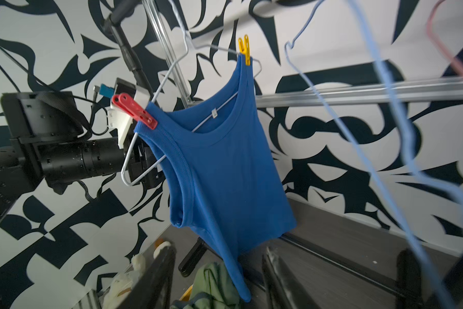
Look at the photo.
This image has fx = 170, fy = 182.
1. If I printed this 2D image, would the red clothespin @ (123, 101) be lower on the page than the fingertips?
no
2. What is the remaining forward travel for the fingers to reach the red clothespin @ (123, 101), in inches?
6.8
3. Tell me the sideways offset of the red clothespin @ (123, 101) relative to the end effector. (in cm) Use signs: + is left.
13.6
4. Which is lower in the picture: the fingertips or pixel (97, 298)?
pixel (97, 298)
